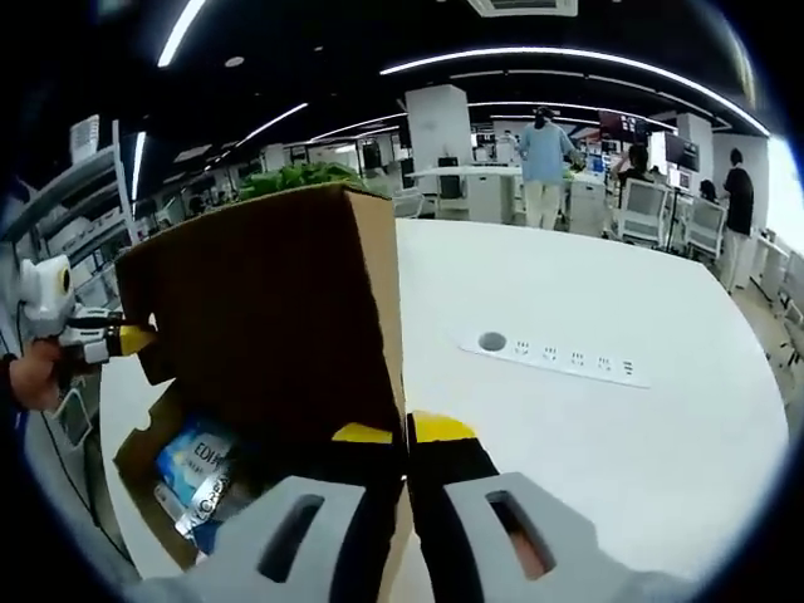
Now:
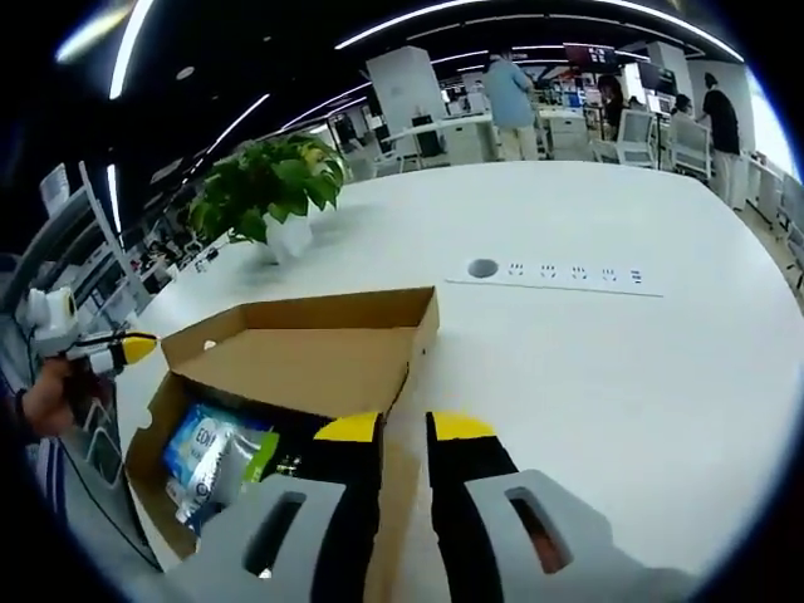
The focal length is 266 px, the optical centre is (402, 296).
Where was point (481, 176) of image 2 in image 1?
[498, 239]
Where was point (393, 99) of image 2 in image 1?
[424, 134]
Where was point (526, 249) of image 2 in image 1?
[534, 328]
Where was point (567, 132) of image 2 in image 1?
[586, 198]
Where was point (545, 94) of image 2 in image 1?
[571, 154]
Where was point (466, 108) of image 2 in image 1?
[492, 157]
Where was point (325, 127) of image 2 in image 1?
[353, 148]
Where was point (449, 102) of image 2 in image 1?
[476, 147]
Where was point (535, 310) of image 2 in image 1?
[533, 390]
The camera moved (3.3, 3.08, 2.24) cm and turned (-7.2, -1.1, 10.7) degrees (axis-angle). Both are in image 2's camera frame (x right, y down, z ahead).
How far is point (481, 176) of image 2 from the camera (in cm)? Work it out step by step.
Match in image 1: (498, 239)
Lens distortion: too large to triangulate
Depth by eye ≈ 63.8 cm
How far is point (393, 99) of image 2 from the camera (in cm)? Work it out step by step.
Match in image 1: (424, 134)
Lens distortion: too large to triangulate
Depth by eye ≈ 418.3 cm
